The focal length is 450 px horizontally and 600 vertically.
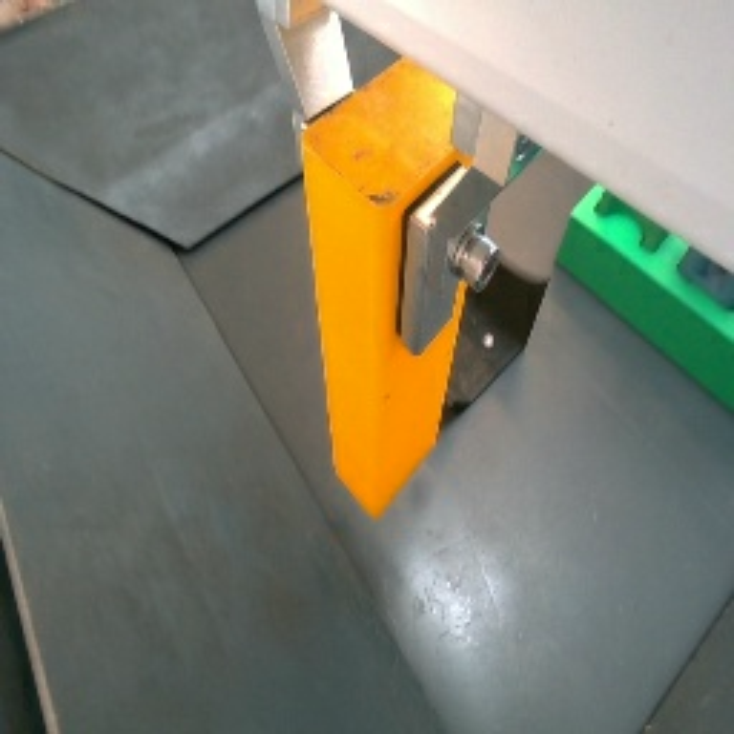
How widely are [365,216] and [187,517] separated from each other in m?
0.222

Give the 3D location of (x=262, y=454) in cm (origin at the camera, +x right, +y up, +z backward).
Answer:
(-7.8, -5.3, -36.0)

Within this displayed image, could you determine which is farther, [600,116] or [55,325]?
[55,325]

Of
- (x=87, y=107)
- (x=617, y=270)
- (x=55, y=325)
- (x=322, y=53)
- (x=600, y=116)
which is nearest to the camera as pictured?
(x=600, y=116)

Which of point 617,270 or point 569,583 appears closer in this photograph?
point 569,583

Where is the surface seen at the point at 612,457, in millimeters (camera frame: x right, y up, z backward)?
(215, -57, -376)

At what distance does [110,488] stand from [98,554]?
1.42 inches

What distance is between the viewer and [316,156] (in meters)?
0.118

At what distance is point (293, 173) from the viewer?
528 millimetres

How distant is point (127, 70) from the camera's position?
458 mm

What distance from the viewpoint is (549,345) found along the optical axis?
1.395ft

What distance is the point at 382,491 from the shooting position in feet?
0.740

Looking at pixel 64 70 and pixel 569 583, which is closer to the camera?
pixel 569 583

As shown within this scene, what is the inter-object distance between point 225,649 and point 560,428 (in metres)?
0.299

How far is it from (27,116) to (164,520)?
360mm

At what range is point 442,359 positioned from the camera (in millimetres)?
197

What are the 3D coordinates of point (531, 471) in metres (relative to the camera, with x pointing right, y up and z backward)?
(0.145, -0.066, -0.374)

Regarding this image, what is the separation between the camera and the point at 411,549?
35.3 cm

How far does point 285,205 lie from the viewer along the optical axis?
519 millimetres

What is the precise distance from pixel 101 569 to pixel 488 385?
0.316 m

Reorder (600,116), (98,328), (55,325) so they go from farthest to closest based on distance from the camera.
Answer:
(98,328)
(55,325)
(600,116)

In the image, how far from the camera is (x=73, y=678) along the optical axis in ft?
0.637

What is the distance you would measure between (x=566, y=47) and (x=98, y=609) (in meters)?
0.253
